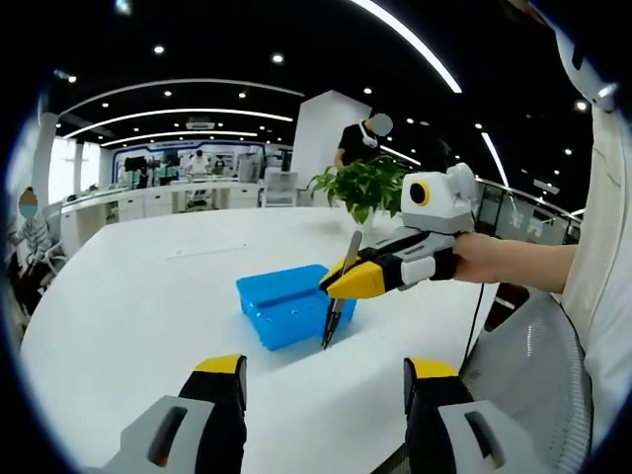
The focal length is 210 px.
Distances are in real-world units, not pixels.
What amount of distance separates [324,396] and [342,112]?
11.757ft

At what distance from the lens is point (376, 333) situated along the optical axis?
31.0cm

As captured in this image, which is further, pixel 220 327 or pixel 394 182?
pixel 394 182

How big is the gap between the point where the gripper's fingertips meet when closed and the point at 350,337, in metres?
0.194

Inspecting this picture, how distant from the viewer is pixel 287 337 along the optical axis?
254 millimetres

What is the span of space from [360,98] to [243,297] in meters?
3.884

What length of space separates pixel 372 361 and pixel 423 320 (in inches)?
6.12

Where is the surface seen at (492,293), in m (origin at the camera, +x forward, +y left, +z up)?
(0.483, -0.501, -0.110)

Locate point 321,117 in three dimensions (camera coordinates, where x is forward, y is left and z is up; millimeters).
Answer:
(2796, 100, 2259)

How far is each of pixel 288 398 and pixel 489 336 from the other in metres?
0.352

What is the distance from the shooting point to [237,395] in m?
0.071

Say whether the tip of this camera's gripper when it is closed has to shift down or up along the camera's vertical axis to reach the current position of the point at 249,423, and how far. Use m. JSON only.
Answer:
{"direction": "down", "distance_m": 0.106}

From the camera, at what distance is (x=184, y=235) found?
58.6cm

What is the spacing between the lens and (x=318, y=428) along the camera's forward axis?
157mm

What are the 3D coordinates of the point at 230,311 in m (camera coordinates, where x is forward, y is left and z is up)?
(0.306, 0.158, -0.088)

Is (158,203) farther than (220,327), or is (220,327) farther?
(158,203)

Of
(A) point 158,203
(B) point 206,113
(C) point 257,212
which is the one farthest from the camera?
(B) point 206,113

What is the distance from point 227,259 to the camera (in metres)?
0.479

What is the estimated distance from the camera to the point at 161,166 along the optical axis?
3.337 meters

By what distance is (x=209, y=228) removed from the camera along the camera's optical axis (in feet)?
2.247

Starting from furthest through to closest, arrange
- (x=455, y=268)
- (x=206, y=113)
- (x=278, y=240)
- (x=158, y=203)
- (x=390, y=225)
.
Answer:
(x=206, y=113)
(x=158, y=203)
(x=390, y=225)
(x=278, y=240)
(x=455, y=268)

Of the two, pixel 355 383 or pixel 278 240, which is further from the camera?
pixel 278 240

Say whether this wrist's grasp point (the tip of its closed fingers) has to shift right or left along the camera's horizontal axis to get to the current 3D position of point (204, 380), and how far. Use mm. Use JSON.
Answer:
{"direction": "left", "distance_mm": 58}

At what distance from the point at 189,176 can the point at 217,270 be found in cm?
492.0

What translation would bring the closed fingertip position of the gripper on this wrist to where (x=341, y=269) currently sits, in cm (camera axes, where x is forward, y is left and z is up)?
(7.2, -0.9, 4.8)

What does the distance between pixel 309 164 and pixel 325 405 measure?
3.390 metres

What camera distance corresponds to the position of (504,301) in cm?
76.0
